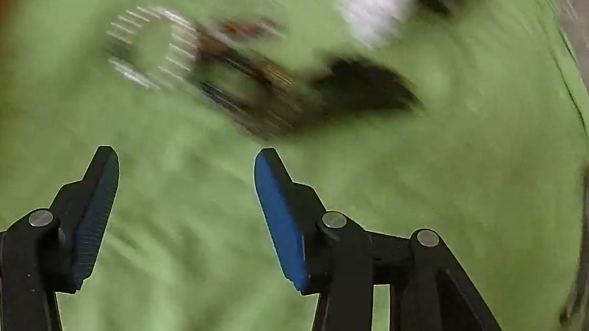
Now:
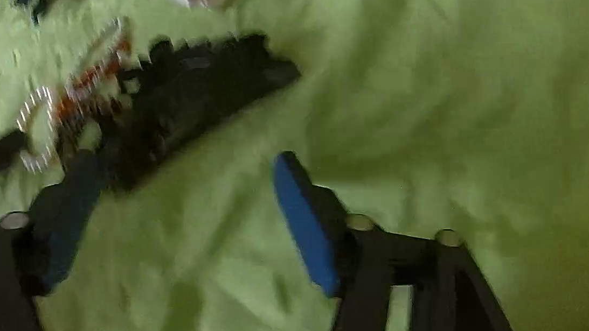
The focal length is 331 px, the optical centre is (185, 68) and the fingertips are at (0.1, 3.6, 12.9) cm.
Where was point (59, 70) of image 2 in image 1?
[189, 2]
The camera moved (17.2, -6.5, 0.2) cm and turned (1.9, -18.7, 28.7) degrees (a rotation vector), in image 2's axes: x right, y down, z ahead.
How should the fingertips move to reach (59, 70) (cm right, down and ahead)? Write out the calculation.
In image 1: (189, 2)
Lens distortion: small
Without the rotation = (189, 2) rotated by (-1.9, 18.7, -28.7) degrees = (265, -10)
Disparity in x = 265 - 59 = 206 px
Pixels from centre = 265 - 185 = 80 px
Depth = (focal length * move right - pixels from centre * move ahead) / disparity = (331 * 17.2 - 80 * 0.2) / 206 = (5693.2 - 16) / 206 = 5677.2 / 206 = 27.6 cm
Right of the camera: about -11.1 cm
Down from the camera: about 0.2 cm
Offset = (right, down, depth) - fingertips = (-11.1, 0.2, 27.6) - (0.1, 3.6, 12.9) = (-11.2, -3.4, 14.7) cm
If I closed now, would that point be between the fingertips? no
